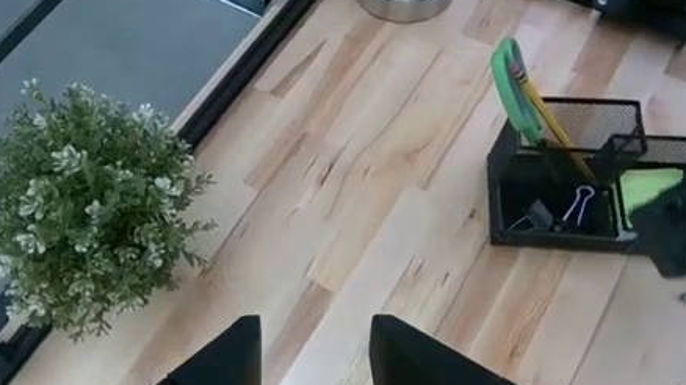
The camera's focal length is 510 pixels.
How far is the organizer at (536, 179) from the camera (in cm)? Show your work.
True span ≈ 14.0 cm
Edge pixels: (604, 251), (611, 101)
Apparent span = √((611 - 604)² + (251 - 101)²) = 150 px
Depth = focal length · true span / apparent span = 510 · 14.0 / 150 = 47.6 cm
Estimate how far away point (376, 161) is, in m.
0.557
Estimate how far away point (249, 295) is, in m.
0.511
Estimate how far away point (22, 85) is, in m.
1.779
